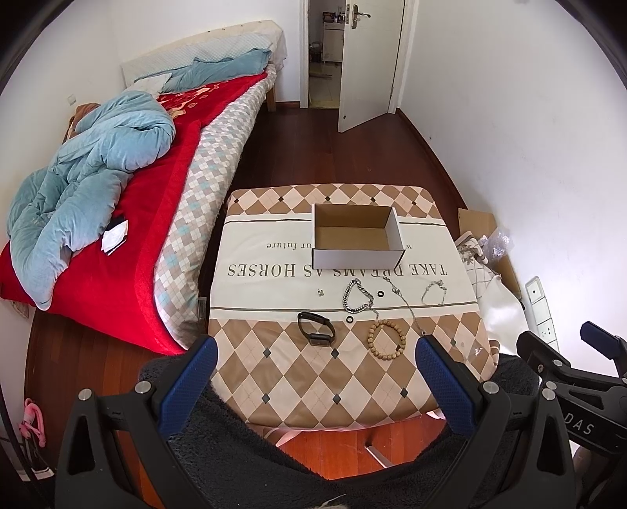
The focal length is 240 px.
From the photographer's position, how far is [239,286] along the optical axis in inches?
18.73

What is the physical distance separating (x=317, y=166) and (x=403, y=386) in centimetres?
134.4

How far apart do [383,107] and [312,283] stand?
2.16 meters

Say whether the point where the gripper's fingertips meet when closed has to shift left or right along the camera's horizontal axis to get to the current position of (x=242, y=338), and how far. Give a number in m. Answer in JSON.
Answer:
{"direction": "left", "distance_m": 0.135}

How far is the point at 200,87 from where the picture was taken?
1.23 meters

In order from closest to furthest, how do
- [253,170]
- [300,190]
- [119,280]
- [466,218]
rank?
1. [119,280]
2. [300,190]
3. [466,218]
4. [253,170]

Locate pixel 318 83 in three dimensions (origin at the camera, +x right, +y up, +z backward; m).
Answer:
(0.039, 2.386, -2.491)

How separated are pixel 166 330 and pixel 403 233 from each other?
2.035 ft

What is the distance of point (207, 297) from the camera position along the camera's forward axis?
1.775ft

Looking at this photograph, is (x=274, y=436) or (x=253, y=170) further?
(x=253, y=170)

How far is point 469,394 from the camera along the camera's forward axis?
0.207 ft

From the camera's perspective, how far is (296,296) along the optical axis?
0.47m

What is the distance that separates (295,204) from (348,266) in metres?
0.22

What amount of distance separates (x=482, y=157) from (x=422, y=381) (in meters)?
1.18

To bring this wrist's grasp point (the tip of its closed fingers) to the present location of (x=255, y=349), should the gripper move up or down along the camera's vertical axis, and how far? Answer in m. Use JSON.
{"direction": "down", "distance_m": 0.116}

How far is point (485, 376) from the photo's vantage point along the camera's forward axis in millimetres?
369

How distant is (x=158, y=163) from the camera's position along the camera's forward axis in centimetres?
64.4

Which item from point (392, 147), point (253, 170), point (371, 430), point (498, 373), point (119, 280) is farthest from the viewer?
point (392, 147)

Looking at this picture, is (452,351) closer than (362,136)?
Yes

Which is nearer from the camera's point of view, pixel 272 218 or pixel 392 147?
pixel 272 218

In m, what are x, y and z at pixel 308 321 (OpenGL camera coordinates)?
(-0.012, -0.104, -0.441)

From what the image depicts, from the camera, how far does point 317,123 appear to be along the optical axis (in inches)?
69.84

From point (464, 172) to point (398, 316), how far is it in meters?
1.19

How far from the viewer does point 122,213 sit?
527 millimetres

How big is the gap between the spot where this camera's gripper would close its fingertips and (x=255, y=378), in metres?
0.32

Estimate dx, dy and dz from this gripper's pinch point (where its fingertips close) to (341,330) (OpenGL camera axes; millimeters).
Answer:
(49, -85, -301)

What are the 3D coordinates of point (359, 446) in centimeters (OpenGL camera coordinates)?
(15.2, -62.0, -64.7)
